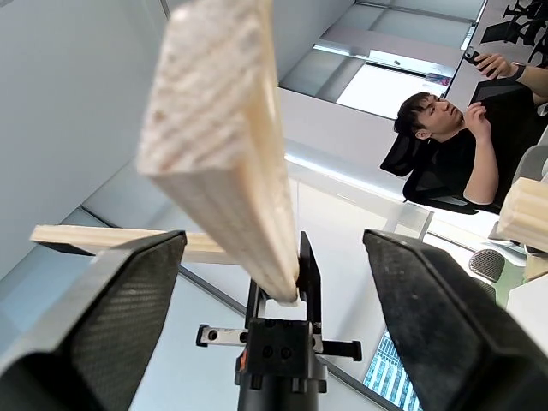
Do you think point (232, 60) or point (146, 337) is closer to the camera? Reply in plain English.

Point (232, 60) is the nearer one.

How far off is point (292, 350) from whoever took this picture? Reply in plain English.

I'd estimate 14.0 centimetres.

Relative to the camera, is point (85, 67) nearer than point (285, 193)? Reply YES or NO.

NO

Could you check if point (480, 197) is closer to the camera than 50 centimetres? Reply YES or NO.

NO

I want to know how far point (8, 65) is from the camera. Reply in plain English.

Estimated at 118.9 centimetres.

